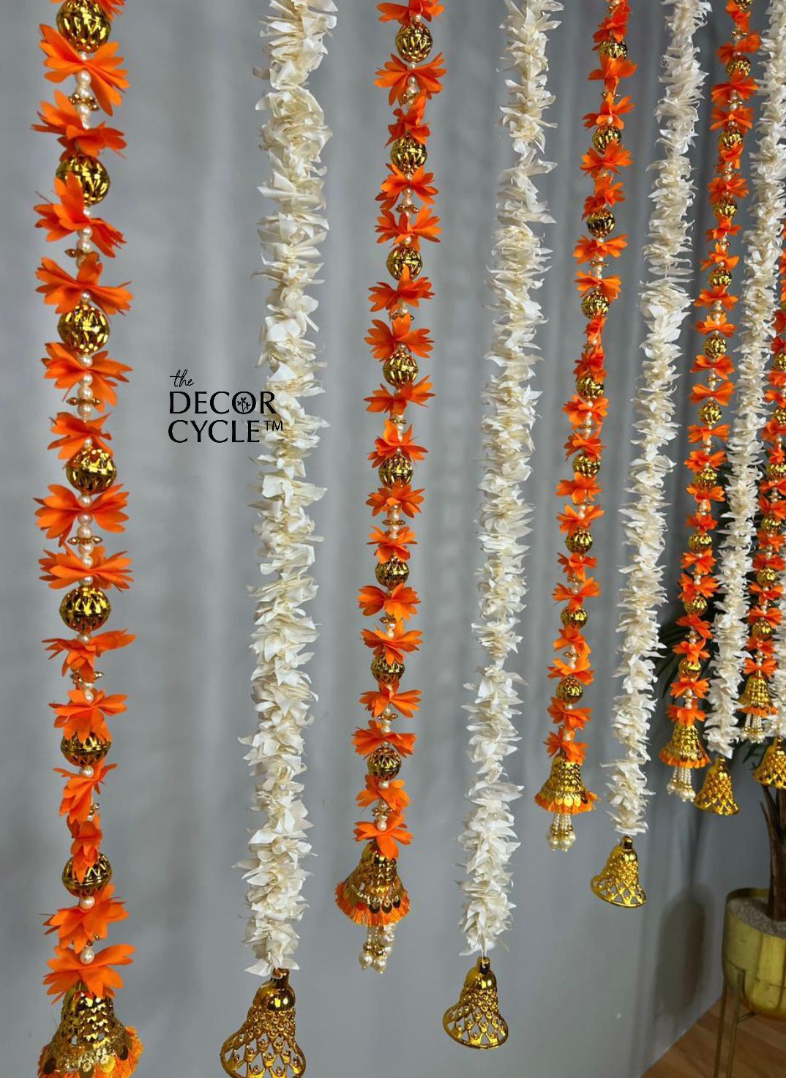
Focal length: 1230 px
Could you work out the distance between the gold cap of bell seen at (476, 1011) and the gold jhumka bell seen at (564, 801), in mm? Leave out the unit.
166
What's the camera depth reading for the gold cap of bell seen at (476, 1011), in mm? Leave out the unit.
839
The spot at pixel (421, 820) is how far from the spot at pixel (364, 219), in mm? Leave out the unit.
481
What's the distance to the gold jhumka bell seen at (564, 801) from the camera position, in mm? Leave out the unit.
921
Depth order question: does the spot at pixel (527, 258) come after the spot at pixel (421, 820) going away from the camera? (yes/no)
No
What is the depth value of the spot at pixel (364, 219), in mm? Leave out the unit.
887
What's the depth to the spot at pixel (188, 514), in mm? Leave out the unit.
813
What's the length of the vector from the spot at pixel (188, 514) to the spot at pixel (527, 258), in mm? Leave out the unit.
285
